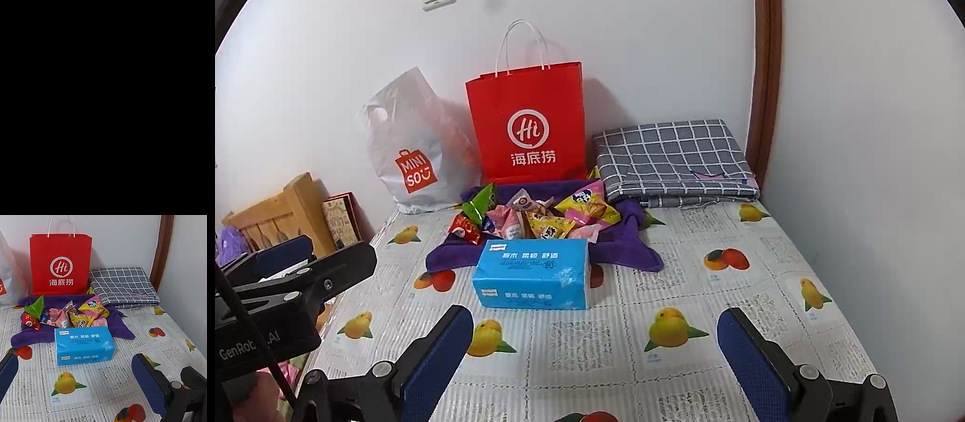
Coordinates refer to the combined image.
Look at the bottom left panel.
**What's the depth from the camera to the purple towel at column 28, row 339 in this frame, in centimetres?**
37.5 cm

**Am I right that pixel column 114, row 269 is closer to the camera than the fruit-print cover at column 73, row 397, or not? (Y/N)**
N

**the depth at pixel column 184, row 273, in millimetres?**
670 mm

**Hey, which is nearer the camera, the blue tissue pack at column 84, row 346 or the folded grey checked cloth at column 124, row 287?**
the blue tissue pack

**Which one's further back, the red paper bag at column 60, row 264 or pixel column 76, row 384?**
the red paper bag at column 60, row 264

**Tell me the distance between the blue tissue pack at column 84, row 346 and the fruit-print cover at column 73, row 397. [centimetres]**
13.3 cm

